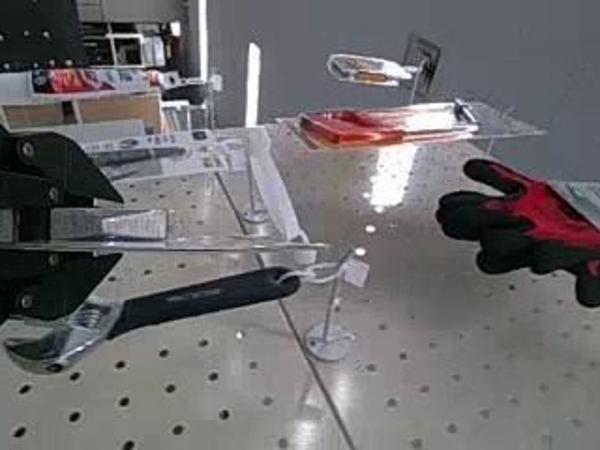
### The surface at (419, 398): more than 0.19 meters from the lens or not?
yes

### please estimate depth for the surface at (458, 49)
1.657 meters

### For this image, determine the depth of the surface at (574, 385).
0.308 meters

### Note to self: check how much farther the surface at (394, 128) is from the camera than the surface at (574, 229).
0.103 meters

